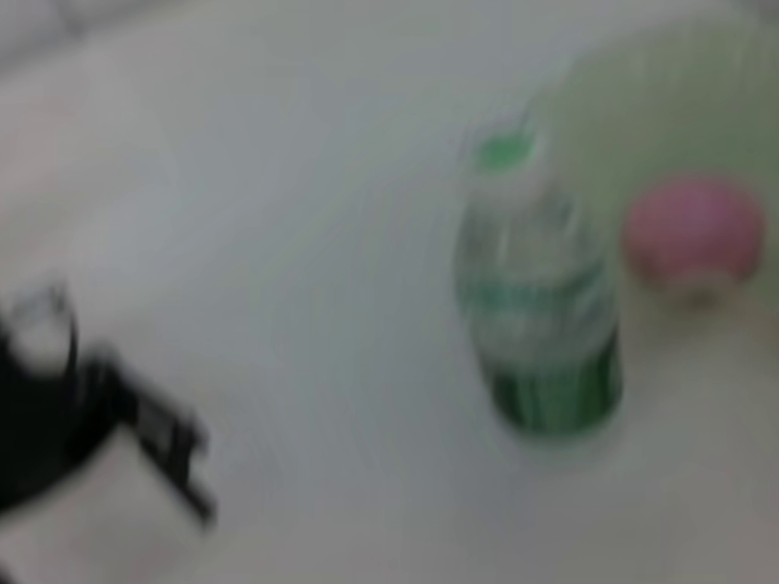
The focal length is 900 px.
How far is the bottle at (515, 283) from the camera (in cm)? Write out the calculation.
True size ≈ 5.9 cm
Endpoints: (457, 303), (605, 254)
Apparent size = √((605 − 457)² + (303 − 254)²) = 156 px
Depth = focal length × true size / apparent size = 900 × 5.9 / 156 = 34.0 cm
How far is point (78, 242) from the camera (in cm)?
60.2
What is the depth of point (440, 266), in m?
0.517
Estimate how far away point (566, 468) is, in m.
0.404
